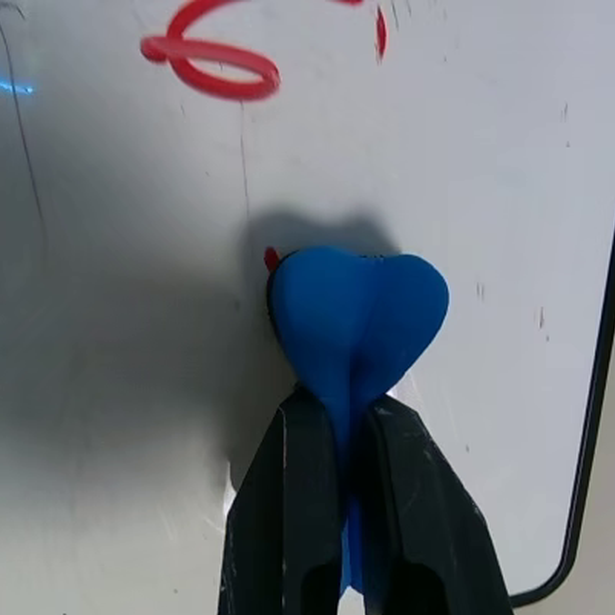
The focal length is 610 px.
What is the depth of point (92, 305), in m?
0.12
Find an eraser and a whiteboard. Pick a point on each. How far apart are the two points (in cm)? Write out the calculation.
Eraser: pixel (358, 316), depth: about 11.9 cm
Whiteboard: pixel (40, 460), depth: about 12.3 cm
Difference across the image: about 7.1 cm
Depth difference = 12.3 - 11.9 = 0.4 cm
Straight-line distance = sqrt(difference across the image^2 + depth difference^2) = sqrt(7.1^2 + 0.4^2) = 7.1 cm
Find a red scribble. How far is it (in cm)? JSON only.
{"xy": [213, 59], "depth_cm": 11.2}
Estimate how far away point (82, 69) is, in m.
0.10
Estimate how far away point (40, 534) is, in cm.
12.8
